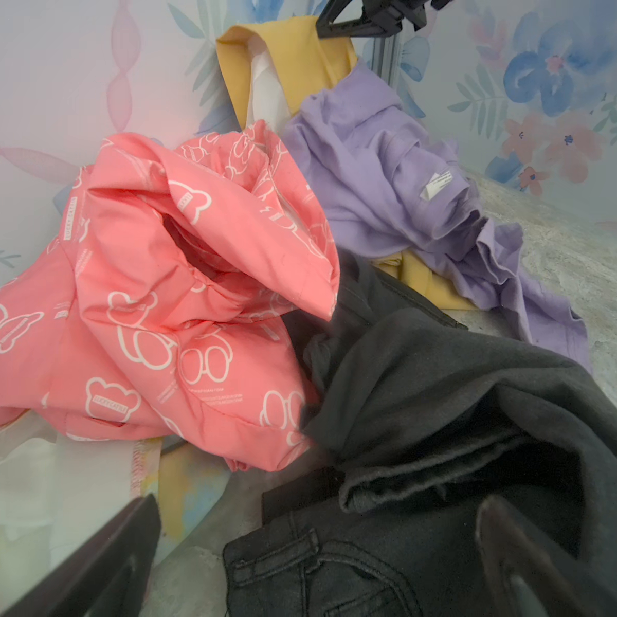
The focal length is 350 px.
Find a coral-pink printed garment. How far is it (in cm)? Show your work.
Pixel: (132, 337)
Endpoints: (102, 144), (109, 439)
Size in pixels = sqrt((109 - 102)^2 + (439 - 144)^2) = 295 px
Real size: about 17.3 cm
Distance from the camera = focal length * real size / size in pixels = 350 * 17.3 / 295 = 20.5 cm
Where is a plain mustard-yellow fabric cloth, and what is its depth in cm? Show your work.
Pixel: (313, 60)
Endpoints: (224, 79), (353, 48)
Size in pixels = sqrt((353 - 224)^2 + (79 - 48)^2) = 133 px
Real size: about 16.0 cm
Distance from the camera = focal length * real size / size in pixels = 350 * 16.0 / 133 = 42.1 cm
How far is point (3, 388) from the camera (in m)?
0.204
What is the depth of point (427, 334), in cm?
21.0
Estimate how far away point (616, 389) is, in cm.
34.2
